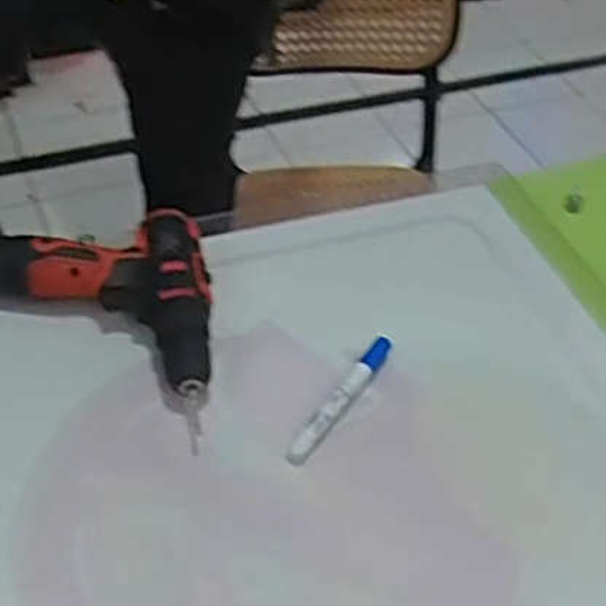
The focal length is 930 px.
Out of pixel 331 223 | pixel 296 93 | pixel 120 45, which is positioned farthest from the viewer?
pixel 296 93

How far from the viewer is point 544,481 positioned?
2.317ft

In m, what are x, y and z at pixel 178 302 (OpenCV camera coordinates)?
(-0.101, 0.000, 0.754)

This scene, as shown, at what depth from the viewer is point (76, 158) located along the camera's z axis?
7.344ft

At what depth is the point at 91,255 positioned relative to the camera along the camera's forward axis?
78.1cm

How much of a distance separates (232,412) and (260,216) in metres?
0.743

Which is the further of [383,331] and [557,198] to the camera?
[557,198]

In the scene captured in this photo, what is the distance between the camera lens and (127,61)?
1144 mm

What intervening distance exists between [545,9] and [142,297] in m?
2.285

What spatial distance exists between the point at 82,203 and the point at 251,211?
60.7 centimetres

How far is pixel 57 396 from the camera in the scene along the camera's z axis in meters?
0.739

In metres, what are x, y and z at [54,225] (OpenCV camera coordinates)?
(-0.498, -0.156, 1.878)

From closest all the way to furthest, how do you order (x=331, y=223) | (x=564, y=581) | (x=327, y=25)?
(x=564, y=581) → (x=331, y=223) → (x=327, y=25)

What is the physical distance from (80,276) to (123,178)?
1.218 meters

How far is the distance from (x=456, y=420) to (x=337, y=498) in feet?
0.428

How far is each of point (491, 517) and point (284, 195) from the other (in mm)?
875

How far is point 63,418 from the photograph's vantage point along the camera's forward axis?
2.370 ft

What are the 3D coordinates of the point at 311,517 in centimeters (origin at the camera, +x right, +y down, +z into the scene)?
(0.6, 15.6, 67.0)

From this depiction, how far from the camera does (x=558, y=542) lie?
2.202ft

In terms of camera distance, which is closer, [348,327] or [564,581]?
[564,581]

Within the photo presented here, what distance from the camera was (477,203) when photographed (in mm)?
937

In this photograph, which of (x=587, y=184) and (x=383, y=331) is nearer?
(x=383, y=331)

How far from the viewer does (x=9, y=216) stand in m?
1.877
